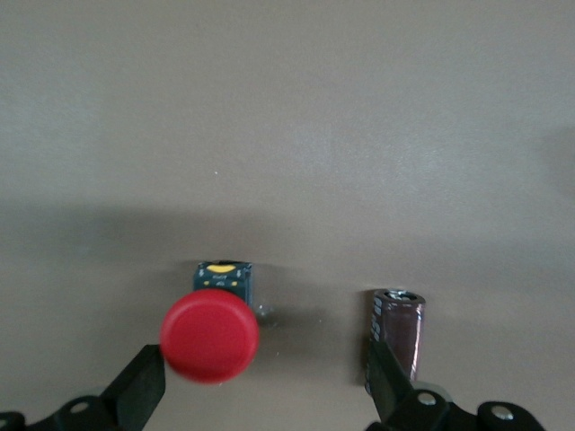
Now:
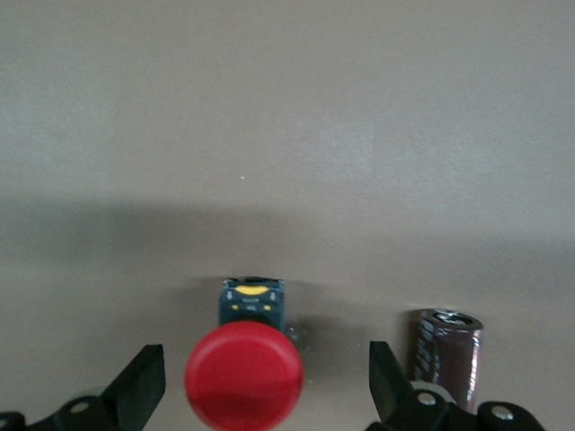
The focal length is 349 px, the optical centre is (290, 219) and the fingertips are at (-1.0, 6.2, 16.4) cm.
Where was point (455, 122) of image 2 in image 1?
[403, 124]
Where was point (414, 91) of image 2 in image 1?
[367, 96]
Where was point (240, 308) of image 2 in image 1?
[211, 284]
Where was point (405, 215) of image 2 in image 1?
[360, 205]
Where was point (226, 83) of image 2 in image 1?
[201, 89]
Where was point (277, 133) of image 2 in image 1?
[246, 133]
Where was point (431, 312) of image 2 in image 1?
[383, 291]
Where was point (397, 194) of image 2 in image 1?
[353, 187]
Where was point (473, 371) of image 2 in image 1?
[417, 340]
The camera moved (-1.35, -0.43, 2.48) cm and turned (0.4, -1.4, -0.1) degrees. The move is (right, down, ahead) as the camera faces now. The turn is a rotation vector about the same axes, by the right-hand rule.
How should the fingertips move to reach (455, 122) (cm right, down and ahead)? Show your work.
Same point in image 1: (403, 124)
Lens distortion: small
Without the rotation = (403, 124) rotated by (-0.4, 1.4, 0.1) degrees = (412, 126)
Disparity in x = 412 - 455 = -43 px
Pixels from centre = 412 - 290 = 122 px
Depth = (focal length · move right - pixels from centre · move ahead) / disparity = (349 · (-1.35) - 122 · 2.48) / (-43) = (-471.15 - 302.56) / (-43) = -773.71 / (-43) = 18.0 cm
Right of the camera = (x - centre x) · depth / focal length = (455 - 290) · 18.0 / 349 = 8.5 cm
Down from the camera = (y - centre y) · depth / focal length = (122 - 219) · 18.0 / 349 = -5.0 cm
From the fingertips = (right, down, depth) - fingertips = (8.5, -5.0, 18.0) - (-1.0, 6.2, 16.4) = (9.5, -11.2, 1.6) cm
Would closing now pinch that exact spot? no
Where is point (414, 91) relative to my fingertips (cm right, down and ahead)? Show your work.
Same point in image 1: (367, 96)
Lens distortion: small
Without the rotation = (367, 96) rotated by (-0.4, 1.4, 0.1) degrees = (376, 98)
Disparity in x = 376 - 414 = -38 px
Pixels from centre = 376 - 290 = 86 px
Depth = (focal length · move right - pixels from centre · move ahead) / disparity = (349 · (-1.35) - 86 · 2.48) / (-38) = (-471.15 - 213.28) / (-38) = -684.43 / (-38) = 18.0 cm
Right of the camera = (x - centre x) · depth / focal length = (414 - 290) · 18.0 / 349 = 6.4 cm
Down from the camera = (y - centre y) · depth / focal length = (91 - 219) · 18.0 / 349 = -6.6 cm
From the fingertips = (right, down, depth) - fingertips = (6.4, -6.6, 18.0) - (-1.0, 6.2, 16.4) = (7.4, -12.8, 1.6) cm
Would closing now pinch that exact spot? no
